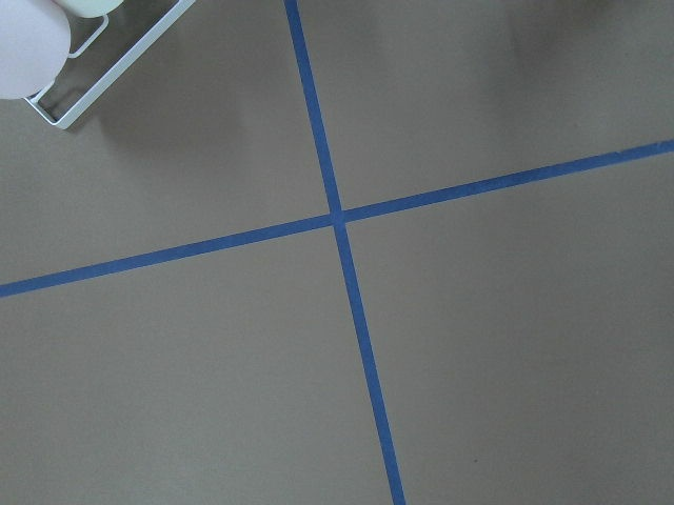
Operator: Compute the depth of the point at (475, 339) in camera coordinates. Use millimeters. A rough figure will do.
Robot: about 400 mm
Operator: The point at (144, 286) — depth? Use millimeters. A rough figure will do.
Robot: about 403 mm
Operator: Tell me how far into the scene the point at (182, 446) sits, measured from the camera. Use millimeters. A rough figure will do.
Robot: about 404 mm
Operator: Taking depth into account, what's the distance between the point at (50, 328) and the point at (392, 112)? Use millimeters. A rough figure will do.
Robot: about 334 mm
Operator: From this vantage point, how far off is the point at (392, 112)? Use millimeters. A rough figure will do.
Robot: about 399 mm
